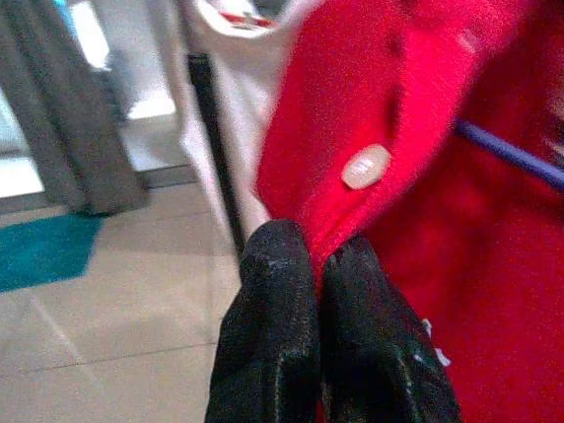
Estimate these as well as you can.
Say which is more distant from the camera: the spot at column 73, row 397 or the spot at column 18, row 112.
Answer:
spot at column 18, row 112
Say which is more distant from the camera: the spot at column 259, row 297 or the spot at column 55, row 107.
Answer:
spot at column 55, row 107
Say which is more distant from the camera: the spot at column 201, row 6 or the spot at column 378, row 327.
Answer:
spot at column 201, row 6
